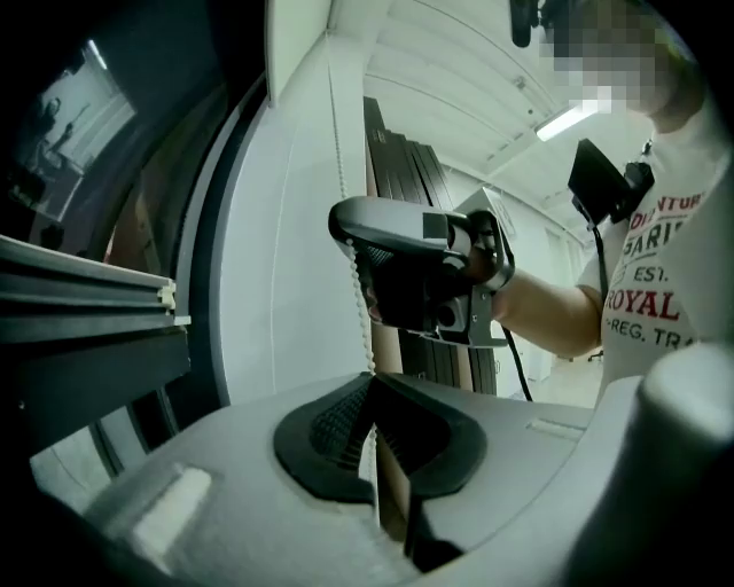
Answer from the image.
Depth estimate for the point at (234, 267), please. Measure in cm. 23.2 cm
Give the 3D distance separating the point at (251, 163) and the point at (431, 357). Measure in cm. 56.8 cm
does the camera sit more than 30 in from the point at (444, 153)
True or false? true
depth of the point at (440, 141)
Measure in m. 1.589 m
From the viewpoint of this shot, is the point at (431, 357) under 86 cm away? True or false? true
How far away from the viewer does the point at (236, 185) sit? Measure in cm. 23.8 cm
